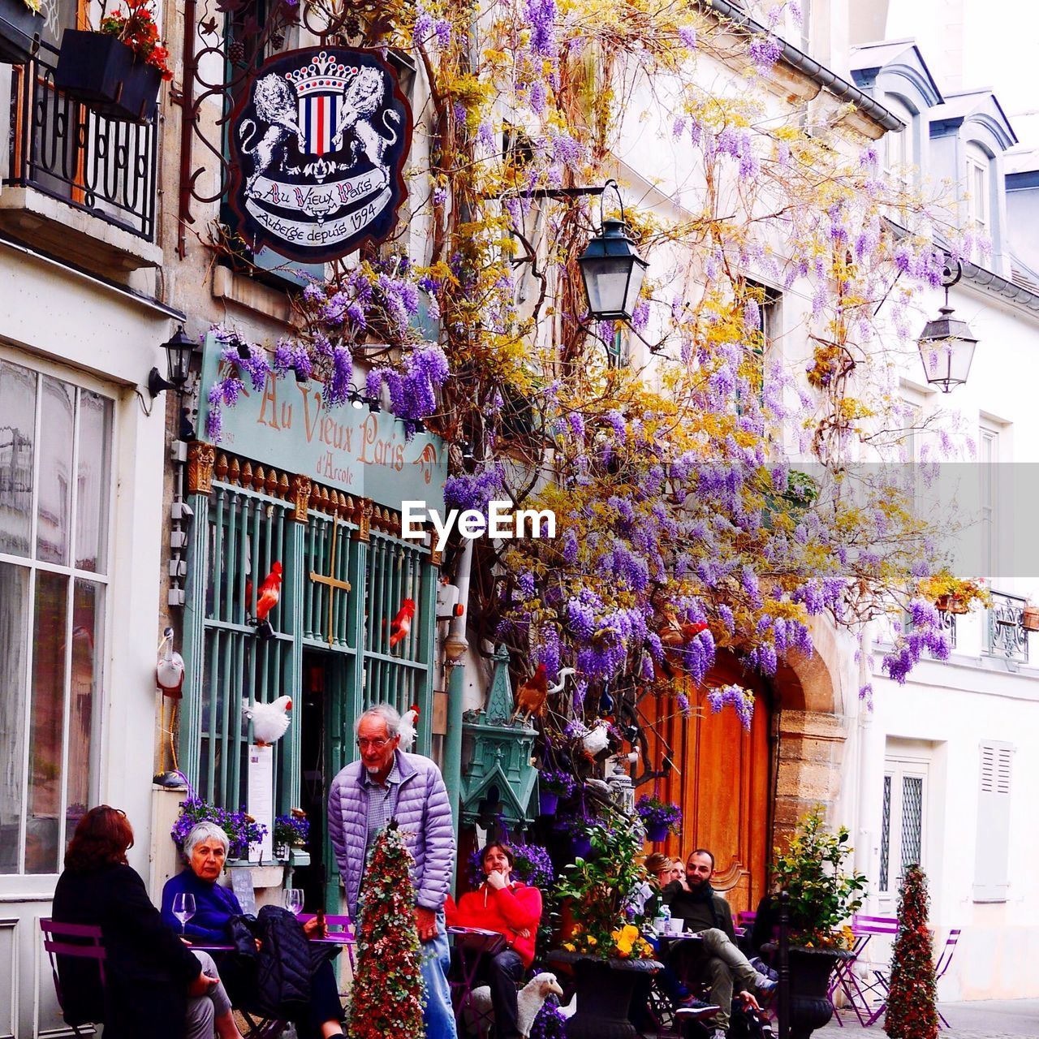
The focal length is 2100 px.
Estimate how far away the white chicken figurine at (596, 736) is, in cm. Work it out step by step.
Edges: (611, 722), (585, 754)
True span ≈ 26.9 cm
Span in the image = √((611 − 585)² + (754 − 722)²) = 41 px
Distance from the camera = focal length × true span ÷ span in the image = 2100 × 26.9 ÷ 41 = 1377.8 cm
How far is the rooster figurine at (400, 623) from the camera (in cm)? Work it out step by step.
Edges: (407, 597), (395, 646)
True span ≈ 30.1 cm
Span in the image = √((407 − 395)² + (646 − 597)²) = 50 px
Distance from the camera = focal length × true span ÷ span in the image = 2100 × 30.1 ÷ 50 = 1264.2 cm
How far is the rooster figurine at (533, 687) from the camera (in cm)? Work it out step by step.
Edges: (537, 664), (530, 717)
True span ≈ 33.9 cm
Span in the image = √((537 − 530)² + (717 − 664)²) = 53 px
Distance from the camera = focal length × true span ÷ span in the image = 2100 × 33.9 ÷ 53 = 1343.2 cm
